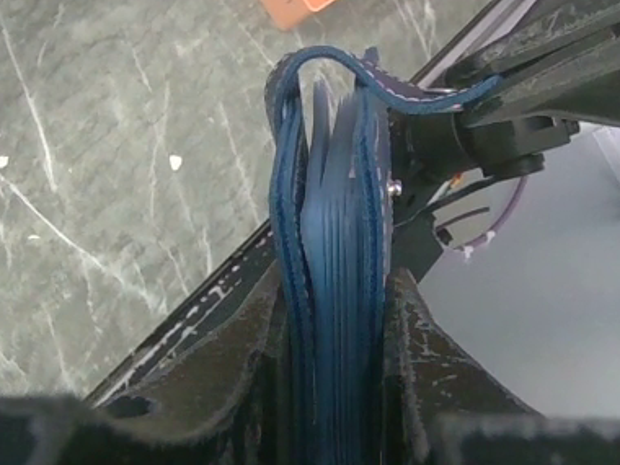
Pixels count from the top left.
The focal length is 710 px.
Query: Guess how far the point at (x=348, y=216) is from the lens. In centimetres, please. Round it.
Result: 12 centimetres
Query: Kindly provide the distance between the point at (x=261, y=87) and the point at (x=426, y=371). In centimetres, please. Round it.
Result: 46 centimetres
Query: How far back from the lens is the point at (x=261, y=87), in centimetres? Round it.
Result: 53 centimetres
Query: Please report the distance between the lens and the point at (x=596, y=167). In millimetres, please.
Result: 794 millimetres
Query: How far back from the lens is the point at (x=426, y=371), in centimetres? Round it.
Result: 9 centimetres
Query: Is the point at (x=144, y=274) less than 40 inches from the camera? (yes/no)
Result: yes
